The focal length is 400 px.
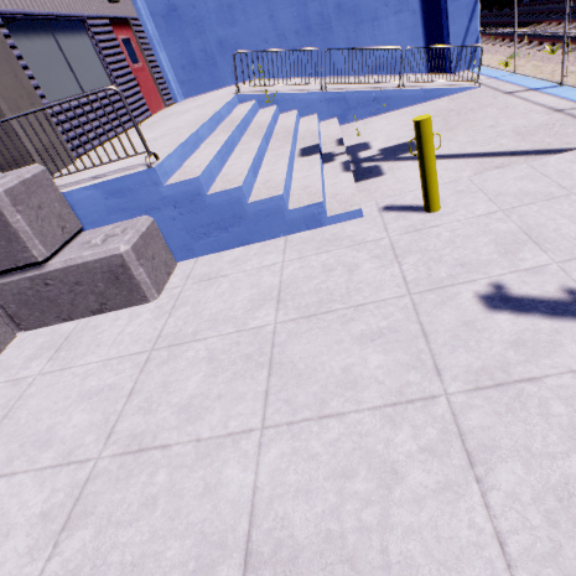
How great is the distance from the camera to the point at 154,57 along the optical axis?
12.9 m

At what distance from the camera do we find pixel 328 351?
350 cm

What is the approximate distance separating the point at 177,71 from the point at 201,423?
13.7 m

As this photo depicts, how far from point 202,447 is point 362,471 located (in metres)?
1.24

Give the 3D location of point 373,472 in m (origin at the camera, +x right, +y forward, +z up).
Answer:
(0.55, 2.48, -1.15)

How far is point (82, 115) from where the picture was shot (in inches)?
340

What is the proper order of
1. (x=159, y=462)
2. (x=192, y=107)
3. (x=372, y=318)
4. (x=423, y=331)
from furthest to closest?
(x=192, y=107), (x=372, y=318), (x=423, y=331), (x=159, y=462)

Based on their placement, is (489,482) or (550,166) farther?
(550,166)

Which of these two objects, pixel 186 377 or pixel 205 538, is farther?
pixel 186 377

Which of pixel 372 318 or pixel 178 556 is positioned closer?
pixel 178 556

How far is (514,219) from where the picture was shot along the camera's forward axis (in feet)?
14.1

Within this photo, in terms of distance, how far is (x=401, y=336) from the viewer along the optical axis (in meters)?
3.36

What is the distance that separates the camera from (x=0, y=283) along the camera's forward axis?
17.1ft

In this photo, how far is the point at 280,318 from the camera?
4114mm

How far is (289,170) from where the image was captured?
21.4 ft

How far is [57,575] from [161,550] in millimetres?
686

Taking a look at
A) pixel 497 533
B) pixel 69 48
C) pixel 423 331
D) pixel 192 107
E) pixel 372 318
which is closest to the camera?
pixel 497 533

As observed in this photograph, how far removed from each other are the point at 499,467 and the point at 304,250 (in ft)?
11.4

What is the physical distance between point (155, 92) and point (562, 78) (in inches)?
442

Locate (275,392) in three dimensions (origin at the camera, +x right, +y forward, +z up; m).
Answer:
(-0.09, 3.30, -0.85)

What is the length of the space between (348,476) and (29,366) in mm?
4106

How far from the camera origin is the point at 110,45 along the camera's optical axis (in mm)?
10418

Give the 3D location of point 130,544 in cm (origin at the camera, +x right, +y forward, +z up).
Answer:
(-98, 263, -161)
